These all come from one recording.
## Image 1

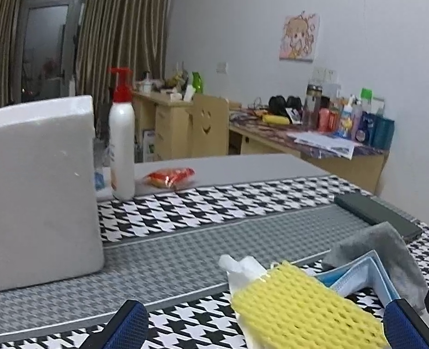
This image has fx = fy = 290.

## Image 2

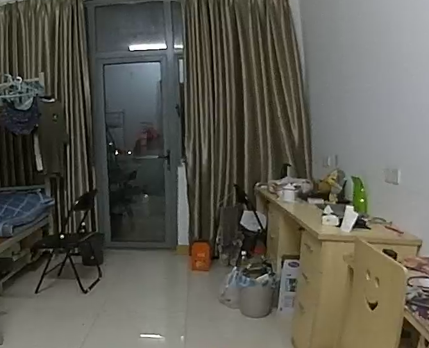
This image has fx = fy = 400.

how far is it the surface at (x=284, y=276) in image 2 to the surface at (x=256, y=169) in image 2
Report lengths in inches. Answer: ~56.8 in.
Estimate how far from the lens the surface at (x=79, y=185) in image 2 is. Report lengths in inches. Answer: ~143.9 in.
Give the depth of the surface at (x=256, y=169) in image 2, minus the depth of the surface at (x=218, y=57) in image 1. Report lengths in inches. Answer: 52.9 in.
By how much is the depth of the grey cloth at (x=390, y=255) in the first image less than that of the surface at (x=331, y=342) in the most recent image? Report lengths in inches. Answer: 58.9 in.
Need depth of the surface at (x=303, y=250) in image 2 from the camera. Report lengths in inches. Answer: ~79.7 in.
